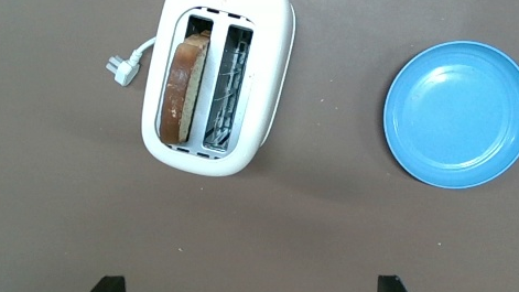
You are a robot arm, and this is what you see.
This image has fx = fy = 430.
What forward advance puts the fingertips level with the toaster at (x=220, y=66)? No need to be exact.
28 cm.

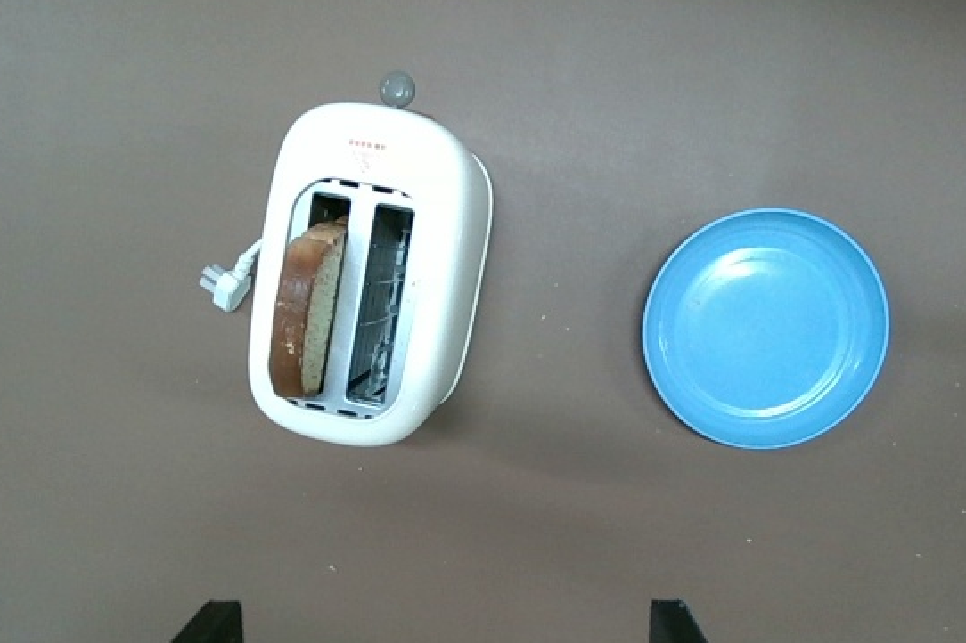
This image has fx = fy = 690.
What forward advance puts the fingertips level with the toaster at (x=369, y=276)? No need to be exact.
30 cm.

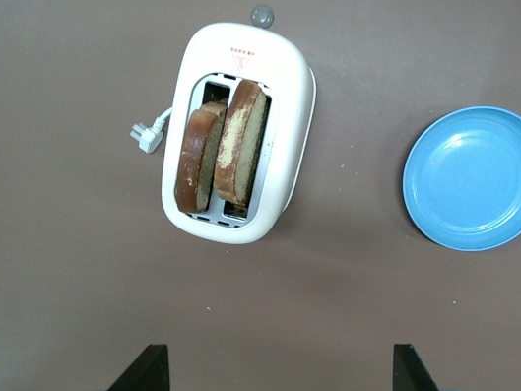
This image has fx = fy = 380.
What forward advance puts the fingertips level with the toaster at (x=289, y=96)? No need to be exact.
22 cm.

